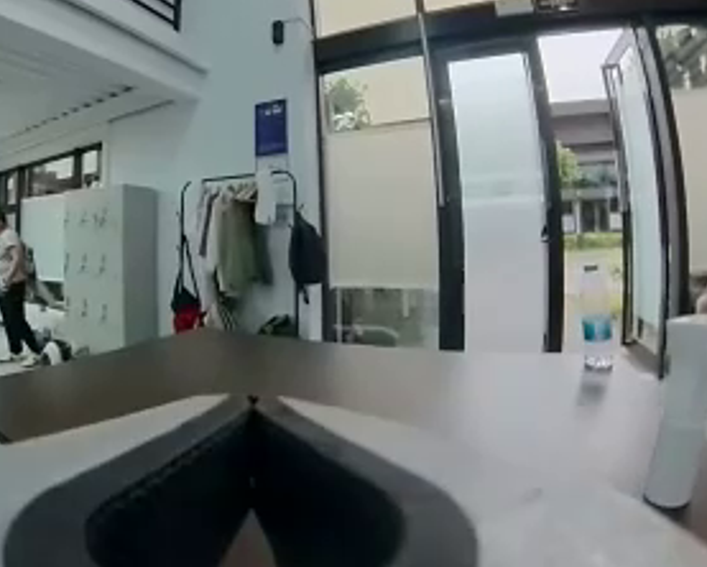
So how far away from us is the bottle seen at [601, 312] in this picture?
0.80 meters.

Which is more close to camera, the spot at pixel [330, 190] or the spot at pixel [514, 118]?
The spot at pixel [514, 118].

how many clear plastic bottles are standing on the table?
there's one clear plastic bottle on the table.

How far are the bottle seen at [601, 312] and the spot at pixel [514, 118] from each other?
2.22 meters.

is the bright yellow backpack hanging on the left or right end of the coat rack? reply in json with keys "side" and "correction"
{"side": "right", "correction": "the backpack is black, not bright yellow"}

From the camera, how far is the spot at pixel [473, 29]?
2.46 meters.

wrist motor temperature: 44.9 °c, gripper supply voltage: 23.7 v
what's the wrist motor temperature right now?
44.9 °c

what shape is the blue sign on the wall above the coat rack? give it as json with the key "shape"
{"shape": "rectangle"}

